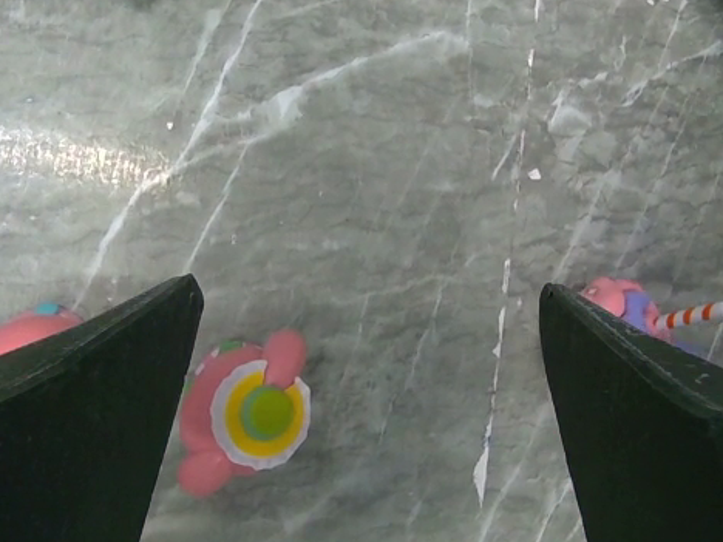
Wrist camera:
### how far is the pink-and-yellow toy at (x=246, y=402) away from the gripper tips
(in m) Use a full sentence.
The distance separating the pink-and-yellow toy at (x=246, y=402) from the fingertips is 0.065 m.

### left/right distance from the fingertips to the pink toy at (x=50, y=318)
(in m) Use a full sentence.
For the fingers to line up with the pink toy at (x=50, y=318), the hand should shift 0.101 m left.

